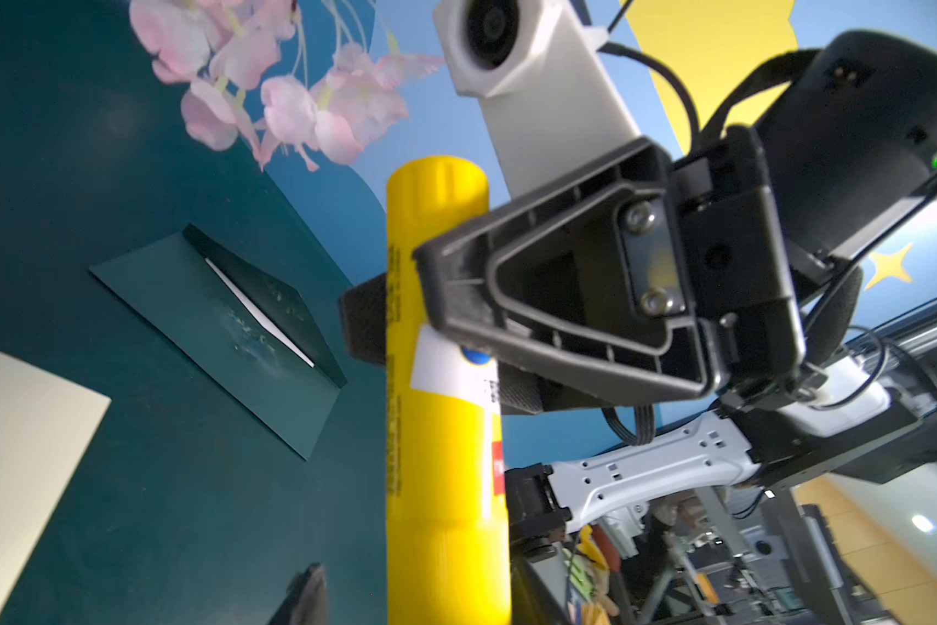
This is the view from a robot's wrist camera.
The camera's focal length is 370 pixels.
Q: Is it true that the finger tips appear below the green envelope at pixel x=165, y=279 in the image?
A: Yes.
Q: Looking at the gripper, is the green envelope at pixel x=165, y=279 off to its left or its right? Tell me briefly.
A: From what I can see, left.
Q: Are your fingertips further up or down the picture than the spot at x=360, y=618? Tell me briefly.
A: In the picture, the fingertips appear further up.
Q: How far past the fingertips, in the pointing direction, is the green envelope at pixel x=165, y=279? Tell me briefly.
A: About 244mm.
